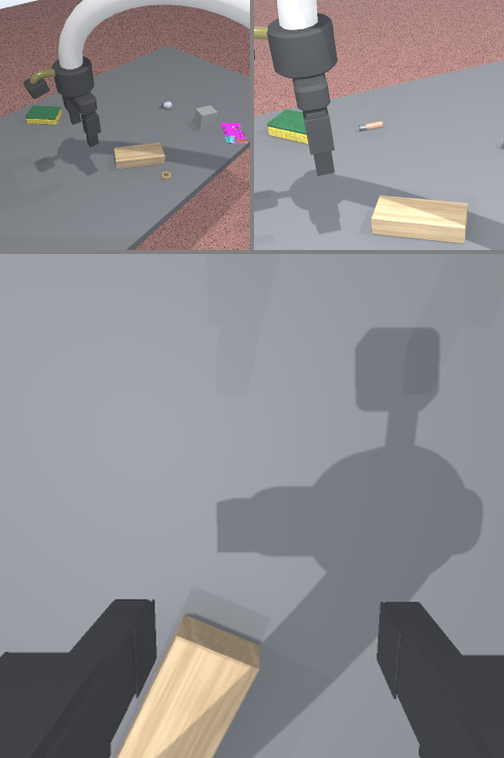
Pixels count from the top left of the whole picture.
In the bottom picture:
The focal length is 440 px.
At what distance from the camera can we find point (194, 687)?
24.8 centimetres

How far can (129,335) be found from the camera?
0.764ft

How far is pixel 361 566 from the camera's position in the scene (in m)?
0.260

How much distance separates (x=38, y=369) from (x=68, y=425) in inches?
1.24

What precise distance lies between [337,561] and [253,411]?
100 millimetres

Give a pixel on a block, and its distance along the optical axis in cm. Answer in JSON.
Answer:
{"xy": [193, 693], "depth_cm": 24.9}

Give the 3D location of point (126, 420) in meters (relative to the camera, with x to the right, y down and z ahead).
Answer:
(-0.067, -0.046, 0.243)

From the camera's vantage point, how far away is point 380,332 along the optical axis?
0.755ft

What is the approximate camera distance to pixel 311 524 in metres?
0.254

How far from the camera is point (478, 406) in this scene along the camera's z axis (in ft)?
0.781

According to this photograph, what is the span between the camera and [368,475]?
0.247 m

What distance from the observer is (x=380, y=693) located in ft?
0.915

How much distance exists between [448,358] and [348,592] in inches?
5.70

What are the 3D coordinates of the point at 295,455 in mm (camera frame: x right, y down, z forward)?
(25, -28, 246)

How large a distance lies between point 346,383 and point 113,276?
0.131 meters

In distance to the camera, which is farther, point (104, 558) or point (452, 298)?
point (104, 558)

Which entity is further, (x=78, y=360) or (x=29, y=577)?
(x=29, y=577)
